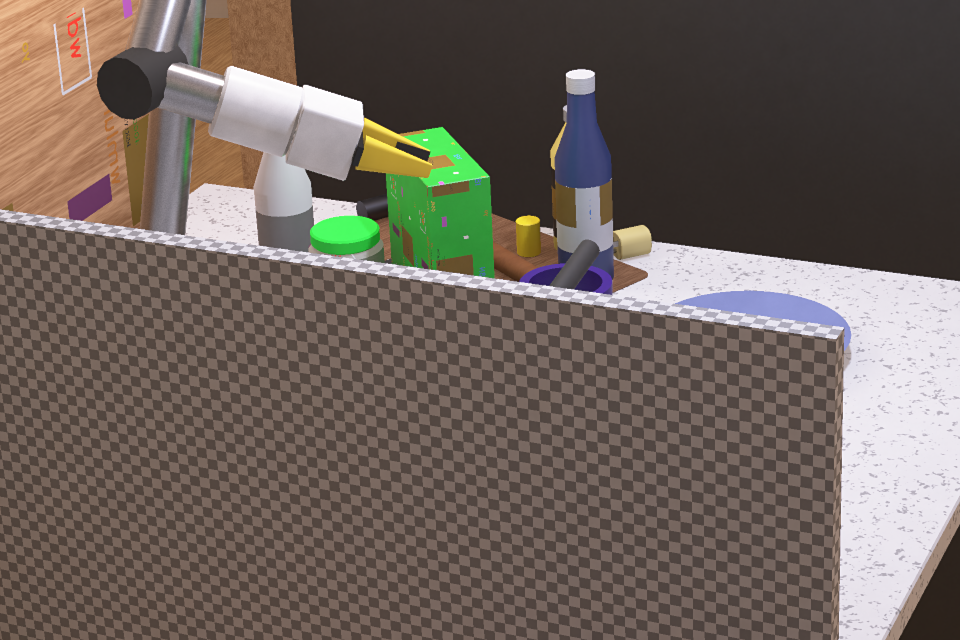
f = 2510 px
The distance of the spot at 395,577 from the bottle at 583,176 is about 0.77 m.
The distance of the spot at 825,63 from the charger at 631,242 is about 0.36 m.
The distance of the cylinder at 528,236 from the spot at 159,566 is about 0.81 m.
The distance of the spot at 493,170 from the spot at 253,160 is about 1.05 m.
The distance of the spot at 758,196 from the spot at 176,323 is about 1.21 m.
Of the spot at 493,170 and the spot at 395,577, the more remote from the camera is the spot at 493,170.
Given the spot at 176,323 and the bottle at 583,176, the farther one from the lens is the bottle at 583,176.
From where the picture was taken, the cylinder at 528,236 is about 2.75 m away.
